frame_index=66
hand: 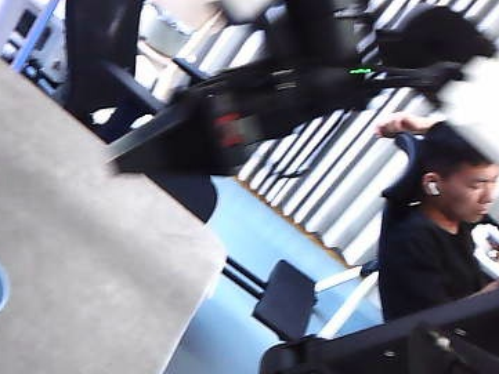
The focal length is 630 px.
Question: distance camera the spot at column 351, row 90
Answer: 425 mm.

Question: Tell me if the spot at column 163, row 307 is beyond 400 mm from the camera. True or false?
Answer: True.

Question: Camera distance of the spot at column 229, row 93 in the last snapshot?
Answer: 413 mm.

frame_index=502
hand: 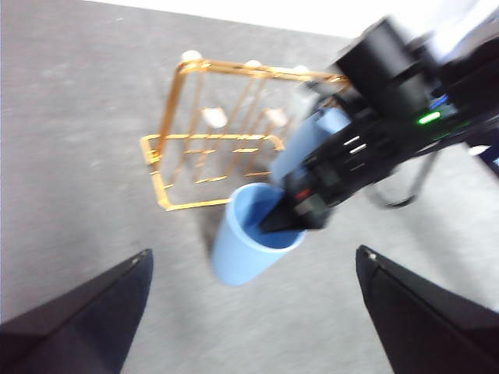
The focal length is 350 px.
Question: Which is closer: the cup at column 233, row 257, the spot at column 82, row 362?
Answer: The spot at column 82, row 362.

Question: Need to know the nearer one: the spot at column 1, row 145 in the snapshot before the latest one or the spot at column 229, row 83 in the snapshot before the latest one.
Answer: The spot at column 229, row 83 in the snapshot before the latest one.

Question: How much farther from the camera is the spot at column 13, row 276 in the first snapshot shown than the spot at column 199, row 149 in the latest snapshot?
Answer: 98 mm.

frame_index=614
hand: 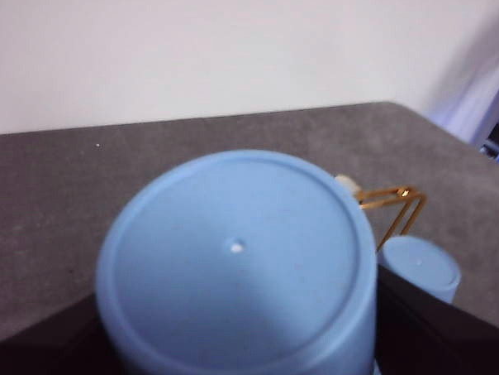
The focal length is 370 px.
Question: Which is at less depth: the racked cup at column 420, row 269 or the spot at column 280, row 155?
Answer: The spot at column 280, row 155.

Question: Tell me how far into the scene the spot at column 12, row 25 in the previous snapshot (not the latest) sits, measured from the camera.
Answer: 537 mm.

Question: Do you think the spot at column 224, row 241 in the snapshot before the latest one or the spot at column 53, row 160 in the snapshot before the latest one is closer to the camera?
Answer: The spot at column 224, row 241 in the snapshot before the latest one.

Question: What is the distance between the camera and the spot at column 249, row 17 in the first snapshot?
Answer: 435 mm.

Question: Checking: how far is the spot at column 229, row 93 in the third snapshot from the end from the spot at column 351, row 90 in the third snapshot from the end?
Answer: 81 mm.

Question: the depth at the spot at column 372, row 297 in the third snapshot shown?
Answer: 77 mm.

